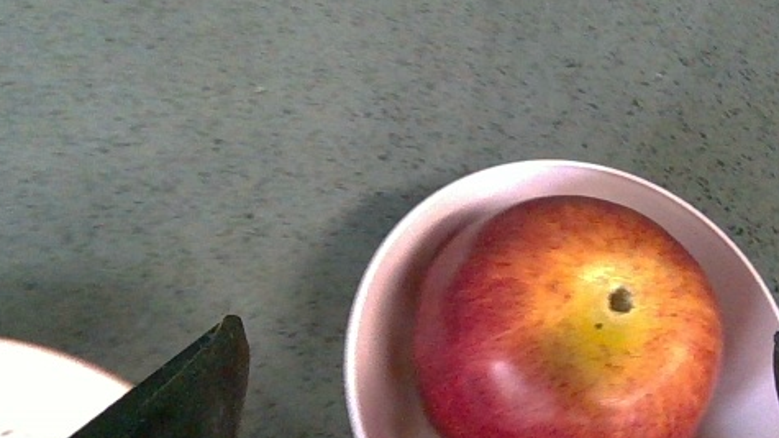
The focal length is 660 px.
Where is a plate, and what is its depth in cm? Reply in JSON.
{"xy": [4, 401], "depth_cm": 18.2}
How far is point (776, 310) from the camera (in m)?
0.176
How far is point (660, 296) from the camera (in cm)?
15.2
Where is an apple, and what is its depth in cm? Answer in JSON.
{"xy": [568, 332], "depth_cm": 14.7}
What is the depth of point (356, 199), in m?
0.242
